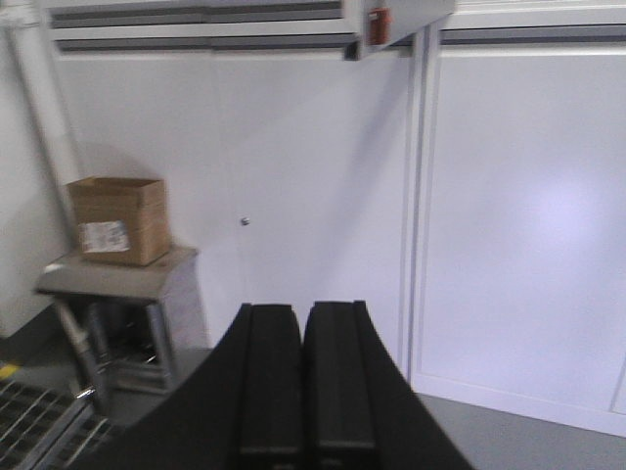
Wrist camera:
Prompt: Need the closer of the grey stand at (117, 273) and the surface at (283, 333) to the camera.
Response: The surface at (283, 333)

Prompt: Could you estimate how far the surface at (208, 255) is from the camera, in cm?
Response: 142.2 centimeters

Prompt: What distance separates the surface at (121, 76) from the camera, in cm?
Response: 124.6 centimeters

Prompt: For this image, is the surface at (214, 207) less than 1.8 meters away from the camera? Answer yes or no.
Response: Yes

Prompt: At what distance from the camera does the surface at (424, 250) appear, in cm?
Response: 113.6 centimeters

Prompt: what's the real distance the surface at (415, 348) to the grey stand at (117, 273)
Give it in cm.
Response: 82.5 centimeters

